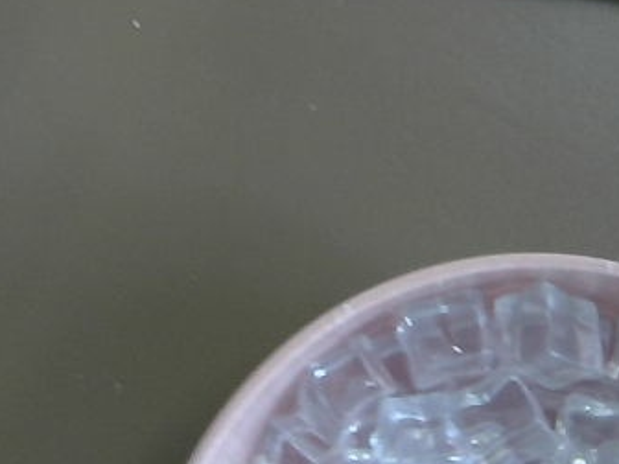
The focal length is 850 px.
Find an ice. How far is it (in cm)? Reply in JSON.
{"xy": [549, 328], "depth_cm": 23.2}
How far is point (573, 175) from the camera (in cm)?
31.5
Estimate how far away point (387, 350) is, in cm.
24.4
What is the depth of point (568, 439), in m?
0.239
